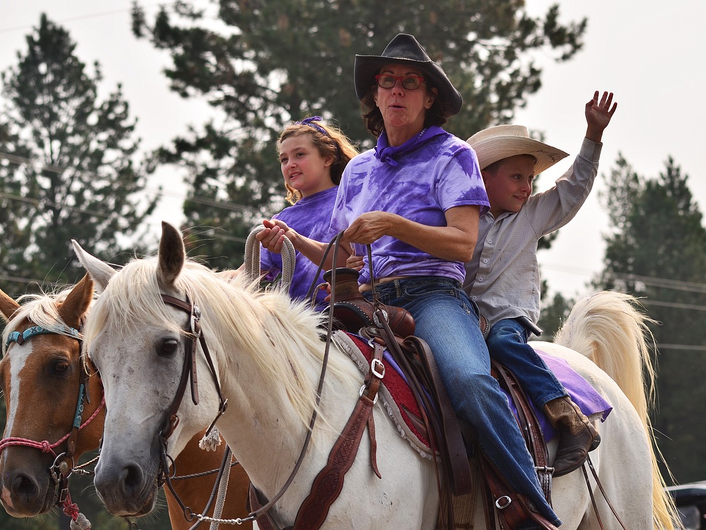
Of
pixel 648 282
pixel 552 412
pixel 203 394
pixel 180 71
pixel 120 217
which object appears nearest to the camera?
pixel 203 394

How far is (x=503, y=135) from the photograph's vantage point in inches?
176

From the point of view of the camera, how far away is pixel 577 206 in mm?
4358

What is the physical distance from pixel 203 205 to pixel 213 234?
1392mm

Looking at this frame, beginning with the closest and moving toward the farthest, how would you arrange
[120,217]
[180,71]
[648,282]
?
[180,71], [120,217], [648,282]

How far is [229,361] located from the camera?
9.71 feet

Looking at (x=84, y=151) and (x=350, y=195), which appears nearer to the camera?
(x=350, y=195)

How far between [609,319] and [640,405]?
58 cm

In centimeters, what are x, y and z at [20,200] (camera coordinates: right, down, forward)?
(-1011, -195, 2473)

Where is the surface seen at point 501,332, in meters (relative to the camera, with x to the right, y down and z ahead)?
(0.72, 0.33, 3.94)

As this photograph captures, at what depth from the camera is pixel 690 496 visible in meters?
7.29

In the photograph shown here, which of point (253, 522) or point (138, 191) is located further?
point (138, 191)

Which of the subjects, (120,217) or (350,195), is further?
(120,217)

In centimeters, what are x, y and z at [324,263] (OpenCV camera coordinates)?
(-13, -1, 389)

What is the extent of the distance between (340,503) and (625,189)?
118 ft

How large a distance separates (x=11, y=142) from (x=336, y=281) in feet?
90.9

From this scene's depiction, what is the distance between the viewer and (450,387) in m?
3.30

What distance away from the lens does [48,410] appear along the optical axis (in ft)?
12.8

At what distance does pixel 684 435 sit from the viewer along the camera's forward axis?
108ft

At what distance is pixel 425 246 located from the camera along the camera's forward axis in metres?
3.40

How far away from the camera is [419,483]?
10.4ft

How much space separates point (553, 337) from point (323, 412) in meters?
3.11

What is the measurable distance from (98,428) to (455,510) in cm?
186
